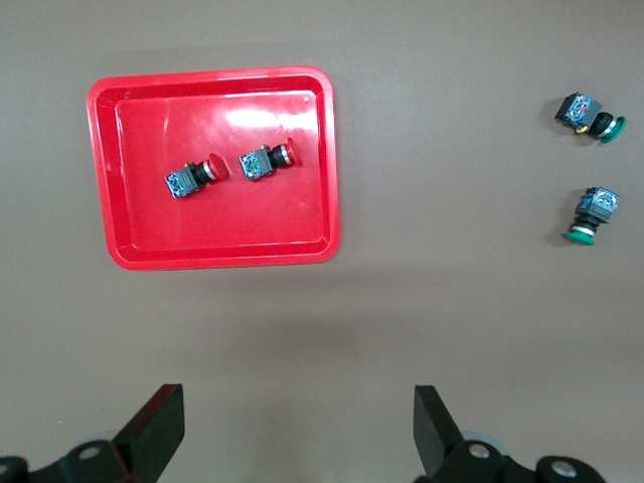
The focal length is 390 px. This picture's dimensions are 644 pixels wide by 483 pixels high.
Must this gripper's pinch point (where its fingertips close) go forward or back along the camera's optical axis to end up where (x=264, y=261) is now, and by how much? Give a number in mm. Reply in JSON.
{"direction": "forward", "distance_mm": 399}

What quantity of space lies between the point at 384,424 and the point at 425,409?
1.832ft

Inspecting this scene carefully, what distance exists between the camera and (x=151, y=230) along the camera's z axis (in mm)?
580

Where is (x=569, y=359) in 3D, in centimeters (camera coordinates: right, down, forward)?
(38.5, 18.0, 61.0)

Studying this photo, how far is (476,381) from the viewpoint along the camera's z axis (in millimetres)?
618

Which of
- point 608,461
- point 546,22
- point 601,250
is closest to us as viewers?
point 546,22

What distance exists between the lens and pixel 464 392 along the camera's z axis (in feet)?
2.040

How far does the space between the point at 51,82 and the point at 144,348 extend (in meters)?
0.412

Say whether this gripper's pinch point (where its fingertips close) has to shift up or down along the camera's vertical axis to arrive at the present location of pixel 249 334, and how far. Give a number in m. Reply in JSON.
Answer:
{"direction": "down", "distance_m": 0.076}

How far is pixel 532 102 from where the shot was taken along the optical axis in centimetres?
54.0

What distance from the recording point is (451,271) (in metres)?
0.586

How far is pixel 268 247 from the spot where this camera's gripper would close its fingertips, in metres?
0.428

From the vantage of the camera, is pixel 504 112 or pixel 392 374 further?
pixel 392 374

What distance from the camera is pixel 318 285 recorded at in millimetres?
593

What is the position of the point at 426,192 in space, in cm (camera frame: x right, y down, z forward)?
(14.6, -7.7, 56.6)

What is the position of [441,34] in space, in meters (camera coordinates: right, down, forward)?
(0.158, -0.287, 0.526)

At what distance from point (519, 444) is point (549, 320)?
0.713 feet

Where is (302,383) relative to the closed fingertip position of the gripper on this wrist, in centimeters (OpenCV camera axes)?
(-2.6, 15.9, 45.9)

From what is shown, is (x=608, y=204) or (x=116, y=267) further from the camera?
(x=116, y=267)

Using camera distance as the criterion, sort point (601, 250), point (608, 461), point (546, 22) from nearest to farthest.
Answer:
1. point (546, 22)
2. point (601, 250)
3. point (608, 461)

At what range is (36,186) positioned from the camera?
1.873 feet

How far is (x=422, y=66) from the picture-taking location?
21.02 inches

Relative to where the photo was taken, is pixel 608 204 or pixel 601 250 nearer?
pixel 608 204

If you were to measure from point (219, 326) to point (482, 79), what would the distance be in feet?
1.727

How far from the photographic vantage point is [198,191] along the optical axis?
0.568m

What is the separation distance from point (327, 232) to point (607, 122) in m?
0.406

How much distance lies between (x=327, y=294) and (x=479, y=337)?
0.809ft
